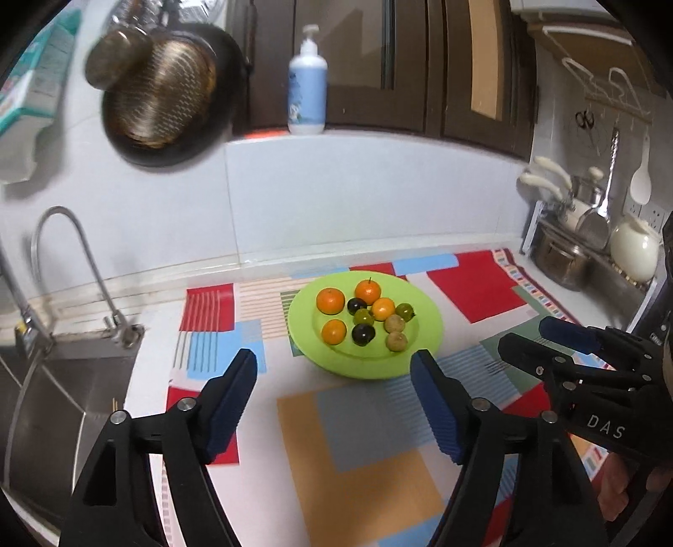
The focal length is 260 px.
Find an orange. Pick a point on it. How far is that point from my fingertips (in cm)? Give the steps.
Where the fingertips would meet: at (332, 352), depth ≈ 13.1 cm
Orange: at (330, 301), depth ≈ 36.5 cm
Forward = object depth - fingertip depth = 36.5 - 13.1 = 23.4 cm
Right of the fingertips ≈ -0.3 cm
Down from the fingertips ≈ -1.3 cm
Total distance = √(forward² + right² + down²) = √(23.4² + (-0.3)² + (-1.3)²) = 23.4 cm
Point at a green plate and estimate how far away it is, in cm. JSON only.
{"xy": [372, 361], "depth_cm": 30.2}
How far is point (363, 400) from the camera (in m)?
0.267
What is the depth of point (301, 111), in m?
0.315
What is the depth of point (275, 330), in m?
0.354
